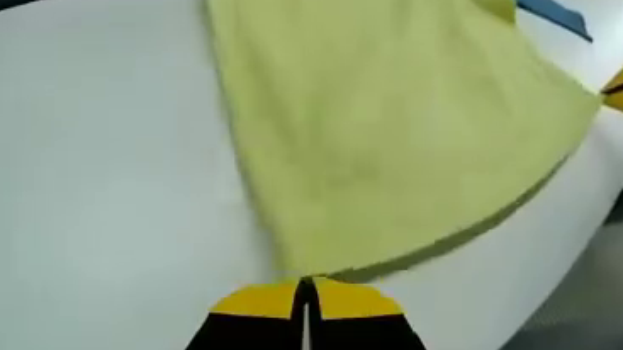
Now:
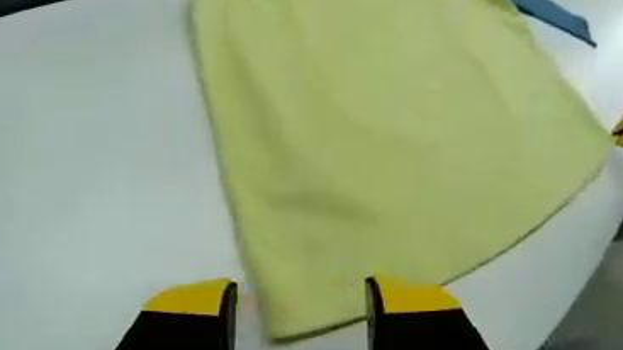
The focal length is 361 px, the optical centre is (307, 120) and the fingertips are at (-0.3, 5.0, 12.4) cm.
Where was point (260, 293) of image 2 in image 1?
[278, 261]
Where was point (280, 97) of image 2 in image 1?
[292, 84]
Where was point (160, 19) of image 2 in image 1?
[174, 10]
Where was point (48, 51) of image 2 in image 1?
[70, 37]
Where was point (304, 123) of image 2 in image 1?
[314, 108]
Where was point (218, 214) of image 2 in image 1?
[232, 199]
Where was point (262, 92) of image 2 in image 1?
[275, 79]
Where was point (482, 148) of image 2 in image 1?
[479, 132]
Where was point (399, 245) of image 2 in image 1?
[398, 215]
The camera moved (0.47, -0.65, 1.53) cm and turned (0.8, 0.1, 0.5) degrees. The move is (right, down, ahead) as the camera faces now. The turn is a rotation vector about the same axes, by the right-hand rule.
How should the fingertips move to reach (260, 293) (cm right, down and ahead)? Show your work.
Match in image 1: (278, 261)
Lens distortion: too large to triangulate
Estimated depth ≈ 13.4 cm
Right of the camera ≈ -1.9 cm
Down from the camera ≈ 7.0 cm
Offset = (right, down, depth) - fingertips = (-1.9, 7.0, 13.4) - (-0.3, 5.0, 12.4) = (-1.6, 2.0, 1.0) cm
Between the fingers? no
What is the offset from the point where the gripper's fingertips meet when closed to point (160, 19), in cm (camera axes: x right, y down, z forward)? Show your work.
Match in image 1: (174, 10)
Lens distortion: too large to triangulate
Estimated depth ≈ 21.0 cm
Right of the camera ≈ -9.3 cm
Down from the camera ≈ -6.4 cm
Offset = (right, down, depth) - fingertips = (-9.3, -6.4, 21.0) - (-0.3, 5.0, 12.4) = (-9.0, -11.4, 8.6) cm
Between the fingers? no
